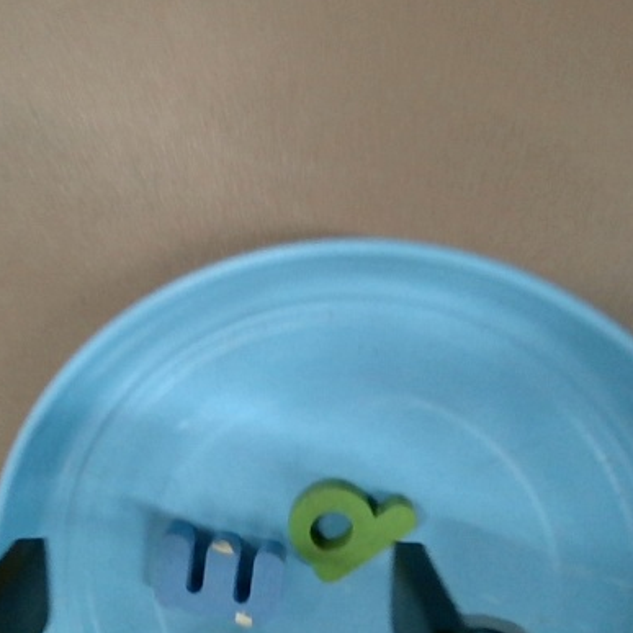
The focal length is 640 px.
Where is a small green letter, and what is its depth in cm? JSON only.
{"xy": [375, 530], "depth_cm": 17.4}
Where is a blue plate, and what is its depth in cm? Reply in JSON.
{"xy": [437, 377], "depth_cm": 17.1}
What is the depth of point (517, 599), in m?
0.179
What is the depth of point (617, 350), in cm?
14.4
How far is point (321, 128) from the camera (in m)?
0.172
